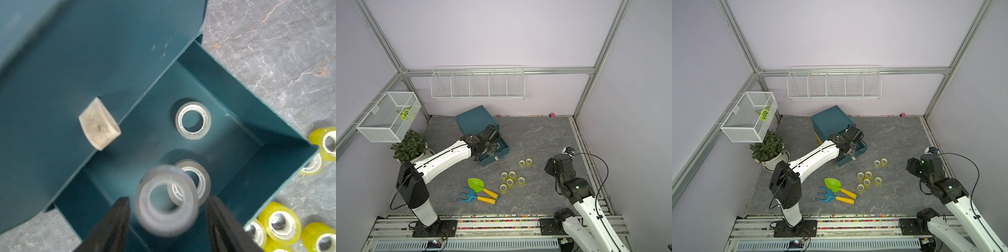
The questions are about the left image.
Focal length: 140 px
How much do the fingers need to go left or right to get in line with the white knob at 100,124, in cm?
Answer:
For the white knob at 100,124: 3.2 centimeters to the left.
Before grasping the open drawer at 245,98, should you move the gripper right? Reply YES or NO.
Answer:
YES
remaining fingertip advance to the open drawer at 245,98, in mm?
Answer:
About 63 millimeters, forward only.
